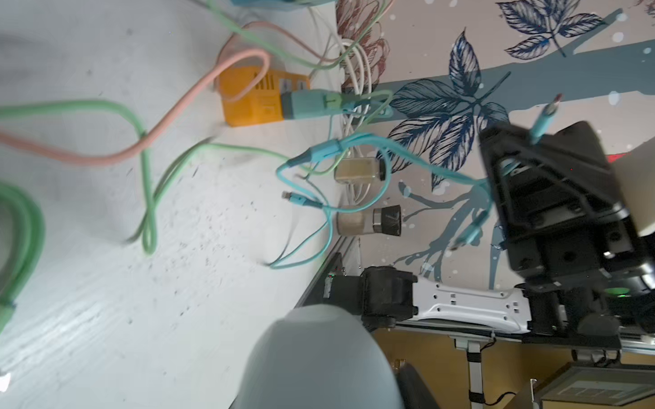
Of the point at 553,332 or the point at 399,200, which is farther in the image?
the point at 399,200

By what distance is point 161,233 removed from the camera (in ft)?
0.699

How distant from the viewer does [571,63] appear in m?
0.596

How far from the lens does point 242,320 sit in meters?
0.305

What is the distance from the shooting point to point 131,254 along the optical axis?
7.54 inches

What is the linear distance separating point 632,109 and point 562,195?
0.630 metres

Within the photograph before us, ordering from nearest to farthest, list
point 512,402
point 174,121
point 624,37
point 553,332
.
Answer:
point 174,121
point 553,332
point 624,37
point 512,402

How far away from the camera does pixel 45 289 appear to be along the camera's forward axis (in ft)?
0.487

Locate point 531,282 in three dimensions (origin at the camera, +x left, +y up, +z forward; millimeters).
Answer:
(-138, -49, 202)

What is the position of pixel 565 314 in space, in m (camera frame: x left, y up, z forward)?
(-0.381, -0.165, 0.475)

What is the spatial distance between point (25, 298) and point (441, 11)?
767 millimetres

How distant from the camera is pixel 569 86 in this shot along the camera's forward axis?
1.988 ft

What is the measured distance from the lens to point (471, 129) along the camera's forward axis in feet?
2.244

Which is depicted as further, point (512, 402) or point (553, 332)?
point (512, 402)

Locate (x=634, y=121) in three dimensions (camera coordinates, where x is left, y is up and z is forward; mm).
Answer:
(-606, 153, 585)

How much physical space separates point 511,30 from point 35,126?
0.759m

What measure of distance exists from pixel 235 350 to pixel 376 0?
2.347 feet

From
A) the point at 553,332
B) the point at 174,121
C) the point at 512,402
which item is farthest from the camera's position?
the point at 512,402

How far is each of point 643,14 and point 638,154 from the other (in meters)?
0.604

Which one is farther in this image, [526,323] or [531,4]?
[531,4]

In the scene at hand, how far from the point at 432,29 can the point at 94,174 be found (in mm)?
699

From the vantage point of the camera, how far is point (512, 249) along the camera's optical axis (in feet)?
0.679

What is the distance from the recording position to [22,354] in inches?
5.50
